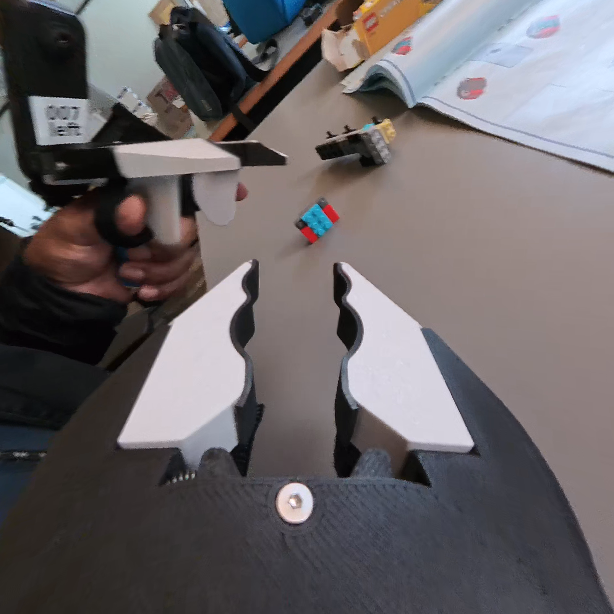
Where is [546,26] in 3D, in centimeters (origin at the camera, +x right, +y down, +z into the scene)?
(16.8, -19.9, 21.3)

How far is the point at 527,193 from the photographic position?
16.8 cm

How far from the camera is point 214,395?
7.3 cm

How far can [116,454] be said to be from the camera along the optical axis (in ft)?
0.198

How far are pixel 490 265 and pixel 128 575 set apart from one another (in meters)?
0.177

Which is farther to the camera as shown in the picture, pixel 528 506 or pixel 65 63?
pixel 65 63

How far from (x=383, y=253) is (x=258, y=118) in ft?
3.221

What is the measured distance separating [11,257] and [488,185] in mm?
2413

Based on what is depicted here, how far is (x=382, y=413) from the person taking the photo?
71 millimetres

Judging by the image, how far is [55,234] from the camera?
0.197 meters

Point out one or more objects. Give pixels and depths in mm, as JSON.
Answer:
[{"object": "beam", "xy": [360, 144], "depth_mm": 255}, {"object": "cardboard set box", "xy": [386, 16], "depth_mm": 357}]

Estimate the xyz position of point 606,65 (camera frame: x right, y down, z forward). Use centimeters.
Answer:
(17.2, -14.0, 17.7)

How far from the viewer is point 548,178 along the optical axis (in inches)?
6.50

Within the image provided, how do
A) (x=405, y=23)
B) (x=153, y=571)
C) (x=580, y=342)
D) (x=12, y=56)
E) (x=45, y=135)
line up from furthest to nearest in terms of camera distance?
1. (x=405, y=23)
2. (x=45, y=135)
3. (x=12, y=56)
4. (x=580, y=342)
5. (x=153, y=571)

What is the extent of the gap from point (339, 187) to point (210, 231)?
214mm

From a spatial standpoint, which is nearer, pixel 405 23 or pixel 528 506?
pixel 528 506

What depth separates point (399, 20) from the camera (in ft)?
1.183

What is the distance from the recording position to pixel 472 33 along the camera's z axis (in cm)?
25.0
